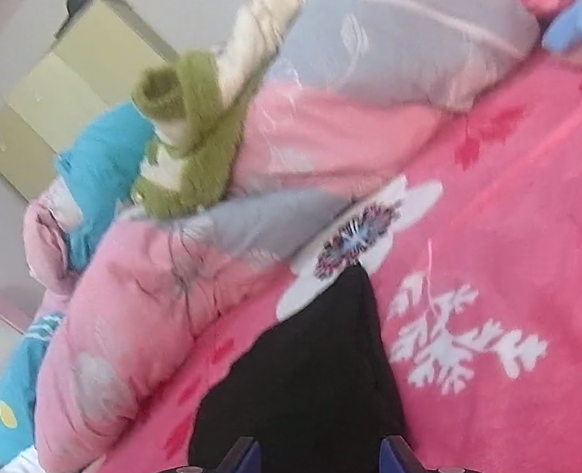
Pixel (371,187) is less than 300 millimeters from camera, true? Nope
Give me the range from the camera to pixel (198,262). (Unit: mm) 684
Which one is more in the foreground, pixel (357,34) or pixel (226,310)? pixel (357,34)
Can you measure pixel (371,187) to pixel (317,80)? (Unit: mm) 156
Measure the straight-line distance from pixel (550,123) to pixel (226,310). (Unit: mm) 514
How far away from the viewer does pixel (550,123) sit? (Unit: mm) 422
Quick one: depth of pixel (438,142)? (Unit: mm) 629
